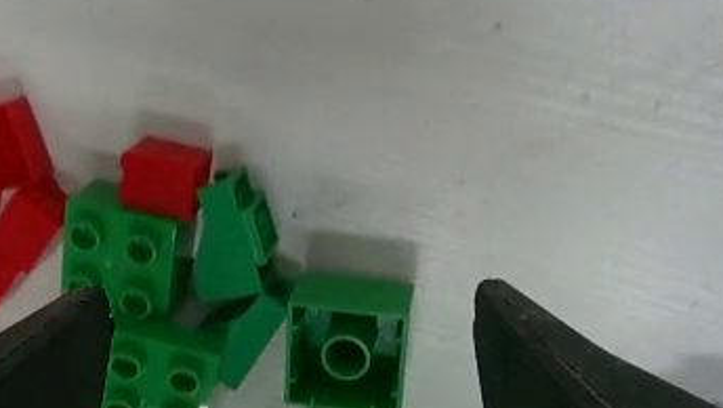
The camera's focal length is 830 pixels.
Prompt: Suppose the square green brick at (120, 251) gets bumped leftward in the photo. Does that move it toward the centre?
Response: No

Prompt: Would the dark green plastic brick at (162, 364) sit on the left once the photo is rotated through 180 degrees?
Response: No

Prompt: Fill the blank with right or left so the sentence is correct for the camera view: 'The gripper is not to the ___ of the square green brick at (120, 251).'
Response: Left

